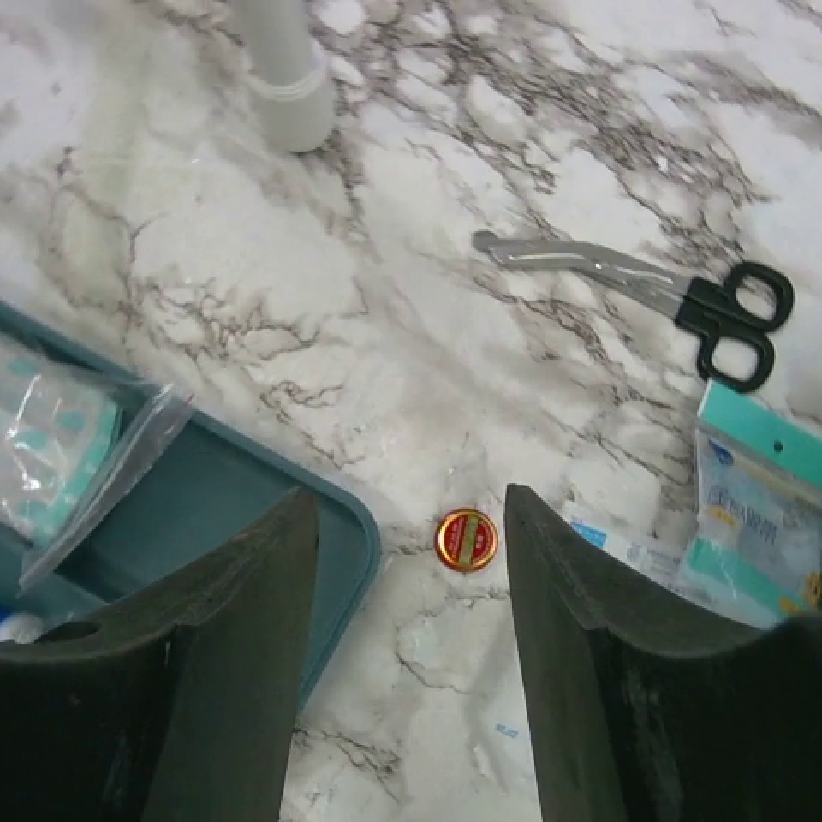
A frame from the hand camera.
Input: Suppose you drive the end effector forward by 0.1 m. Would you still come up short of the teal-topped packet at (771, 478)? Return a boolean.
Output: false
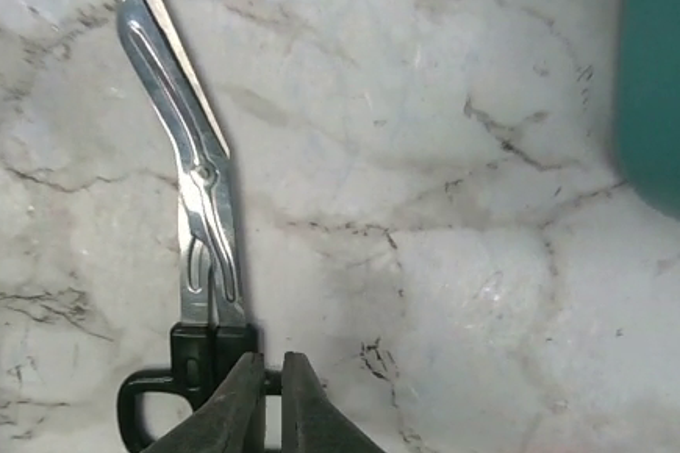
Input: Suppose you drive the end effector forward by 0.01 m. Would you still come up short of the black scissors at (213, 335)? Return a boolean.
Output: true
